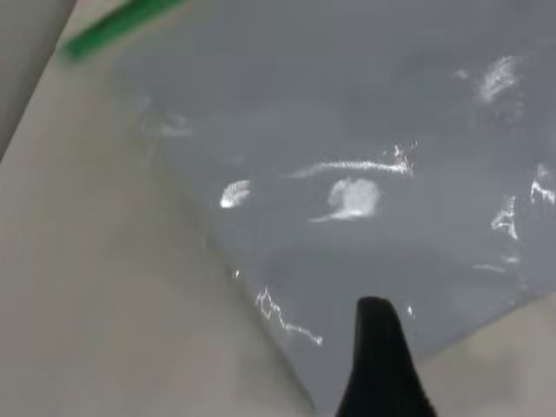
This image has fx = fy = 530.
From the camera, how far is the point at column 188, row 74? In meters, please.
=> The camera is 0.325 meters from the point at column 188, row 74.
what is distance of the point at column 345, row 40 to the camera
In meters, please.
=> 0.317 meters from the camera.
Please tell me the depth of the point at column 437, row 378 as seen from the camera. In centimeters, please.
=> It's about 28.5 centimeters away.
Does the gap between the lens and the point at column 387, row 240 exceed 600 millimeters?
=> No.
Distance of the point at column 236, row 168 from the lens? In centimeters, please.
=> I'd say 31.4 centimeters.
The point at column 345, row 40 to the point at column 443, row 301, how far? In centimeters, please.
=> About 16.1 centimeters apart.
